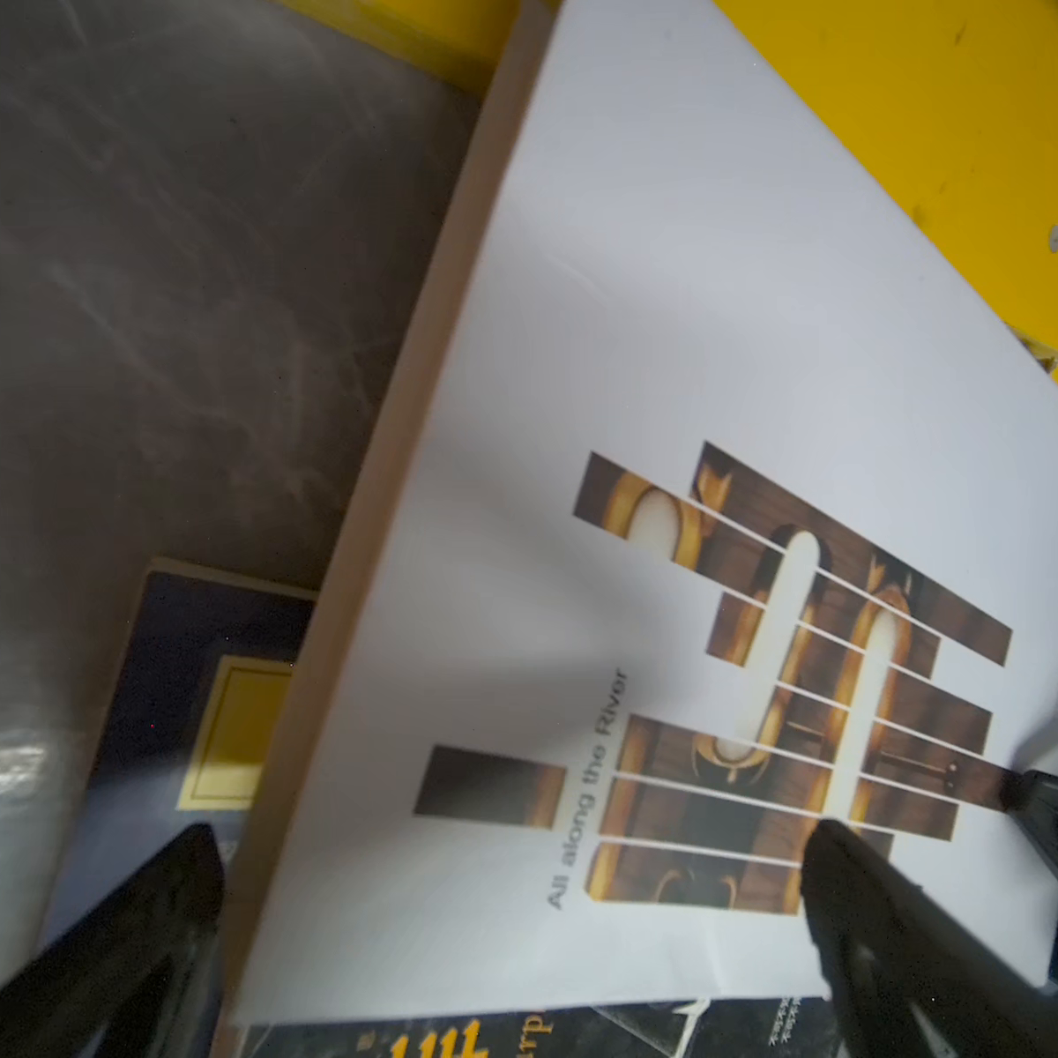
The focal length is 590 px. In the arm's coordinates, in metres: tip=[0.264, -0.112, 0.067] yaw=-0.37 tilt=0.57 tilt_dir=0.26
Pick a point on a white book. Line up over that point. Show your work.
White book: at (727, 575)
Going straight down, the gripper lands at: (494, 840)
Gap right in the image ≈ 0.051 m
Gap up in the image ≈ 0.037 m
Image right, in the arm's axes = (cos(yaw), sin(yaw)) = (cos(-0.37), sin(-0.37)) = (0.932, -0.362)
Image up, in the arm's axes = (-sin(yaw), cos(yaw)) = (0.362, 0.932)
Move = gap right * image right + gap up * image up = 0.051 * (0.932, -0.362) + 0.037 * (0.362, 0.932) = (0.061, 0.016) m
Goal = tip + move = (0.264, -0.112) + (0.061, 0.016) = (0.325, -0.096) m
Distance to move = sqrt(0.061^2 + 0.016^2) = 0.063 m
Lined up already (within 0.02 m)? 0.063 >= 0.02, so no
